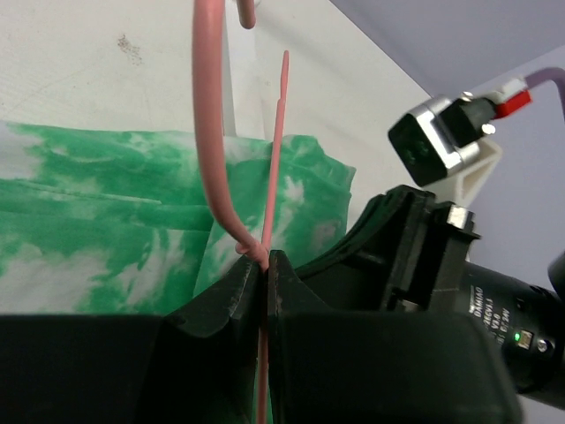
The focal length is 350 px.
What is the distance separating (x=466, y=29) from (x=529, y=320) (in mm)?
609

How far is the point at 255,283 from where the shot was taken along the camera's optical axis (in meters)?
0.111

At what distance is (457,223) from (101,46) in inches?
9.76

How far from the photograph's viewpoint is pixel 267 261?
0.130 metres

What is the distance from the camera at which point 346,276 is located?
0.534 feet

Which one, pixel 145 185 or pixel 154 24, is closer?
pixel 145 185

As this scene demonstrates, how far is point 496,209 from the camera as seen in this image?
25.99 inches

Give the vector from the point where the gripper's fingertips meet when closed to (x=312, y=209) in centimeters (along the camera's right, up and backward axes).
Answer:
(2.6, 2.2, -6.3)

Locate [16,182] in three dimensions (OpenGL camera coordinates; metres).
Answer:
(-0.124, 0.017, -0.160)

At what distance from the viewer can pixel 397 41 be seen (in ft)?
2.021

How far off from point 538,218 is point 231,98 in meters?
0.605

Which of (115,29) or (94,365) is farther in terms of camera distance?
(115,29)

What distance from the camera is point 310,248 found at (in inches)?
8.11

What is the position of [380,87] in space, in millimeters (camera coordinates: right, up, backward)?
(159, 206, -542)

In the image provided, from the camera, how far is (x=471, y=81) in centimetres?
72.2

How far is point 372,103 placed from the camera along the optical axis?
0.509 metres

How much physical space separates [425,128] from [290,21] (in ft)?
1.013

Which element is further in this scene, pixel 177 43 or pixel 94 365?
pixel 177 43

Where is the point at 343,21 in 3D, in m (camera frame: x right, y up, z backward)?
(0.097, 0.295, -0.514)

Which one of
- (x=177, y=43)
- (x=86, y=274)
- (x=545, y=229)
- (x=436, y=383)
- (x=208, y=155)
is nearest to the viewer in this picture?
(x=436, y=383)

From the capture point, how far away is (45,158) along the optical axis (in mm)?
170

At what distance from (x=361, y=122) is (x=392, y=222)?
1.116 ft

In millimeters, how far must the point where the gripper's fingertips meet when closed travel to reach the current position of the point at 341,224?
87

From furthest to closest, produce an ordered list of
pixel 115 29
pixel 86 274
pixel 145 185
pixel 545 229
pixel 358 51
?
pixel 545 229 > pixel 358 51 > pixel 115 29 > pixel 145 185 > pixel 86 274

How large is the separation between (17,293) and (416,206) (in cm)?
18.7

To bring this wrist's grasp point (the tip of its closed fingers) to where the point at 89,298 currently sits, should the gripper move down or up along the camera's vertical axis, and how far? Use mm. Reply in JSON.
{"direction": "down", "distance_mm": 24}

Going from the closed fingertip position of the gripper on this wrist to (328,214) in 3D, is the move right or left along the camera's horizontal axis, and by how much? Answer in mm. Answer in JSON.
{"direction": "right", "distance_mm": 37}
